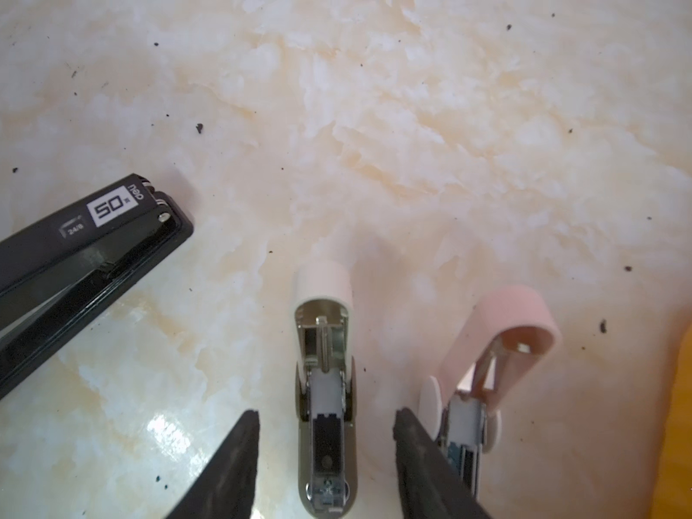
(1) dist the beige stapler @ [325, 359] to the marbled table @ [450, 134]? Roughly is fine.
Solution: 154 mm
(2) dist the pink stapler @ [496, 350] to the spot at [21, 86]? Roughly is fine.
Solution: 326 mm
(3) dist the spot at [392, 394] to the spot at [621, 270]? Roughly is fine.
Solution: 144 mm
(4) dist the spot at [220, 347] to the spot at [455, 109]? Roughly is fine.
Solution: 200 mm
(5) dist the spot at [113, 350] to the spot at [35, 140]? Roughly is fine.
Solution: 149 mm
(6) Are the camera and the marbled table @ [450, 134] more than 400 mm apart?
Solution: no
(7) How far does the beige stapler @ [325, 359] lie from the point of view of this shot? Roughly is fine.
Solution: 120 mm
